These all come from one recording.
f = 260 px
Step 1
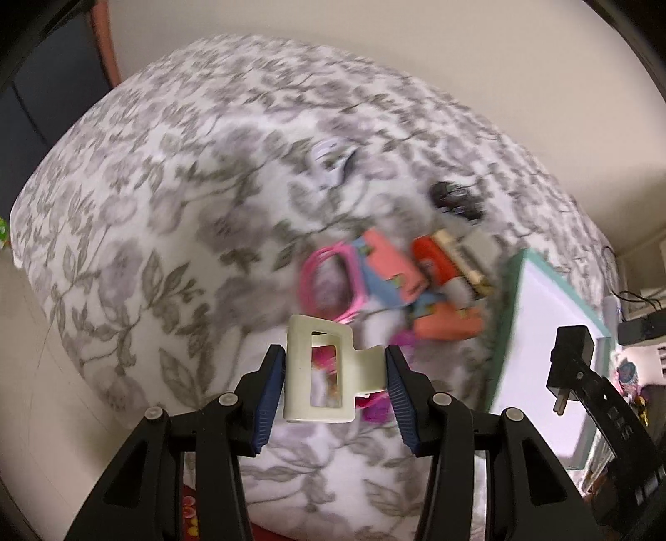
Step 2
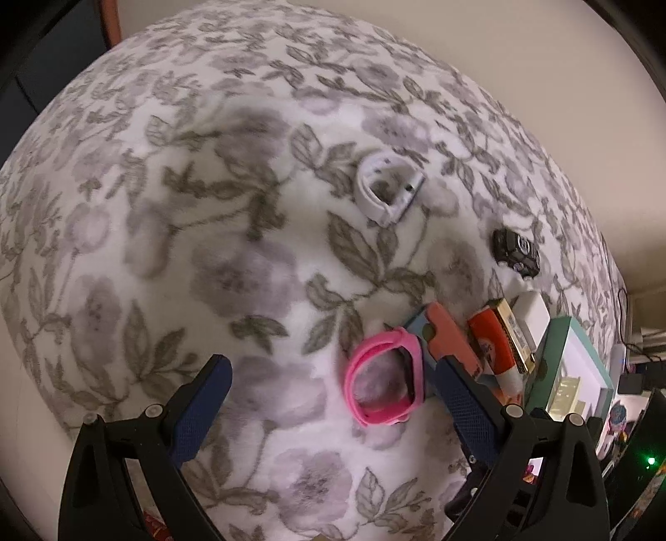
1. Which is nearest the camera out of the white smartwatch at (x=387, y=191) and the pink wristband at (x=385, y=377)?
The pink wristband
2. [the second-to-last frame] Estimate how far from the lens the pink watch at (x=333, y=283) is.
About 218 millimetres
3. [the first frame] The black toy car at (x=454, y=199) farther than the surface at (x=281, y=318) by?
About 41 millimetres
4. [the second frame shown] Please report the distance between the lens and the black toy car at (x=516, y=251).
About 184 millimetres
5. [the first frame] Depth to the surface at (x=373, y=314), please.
About 215 millimetres
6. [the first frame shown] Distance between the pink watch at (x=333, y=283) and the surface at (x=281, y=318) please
About 53 millimetres
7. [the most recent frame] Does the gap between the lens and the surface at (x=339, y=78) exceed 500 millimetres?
Nope
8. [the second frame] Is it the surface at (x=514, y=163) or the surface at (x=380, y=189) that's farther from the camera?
The surface at (x=514, y=163)
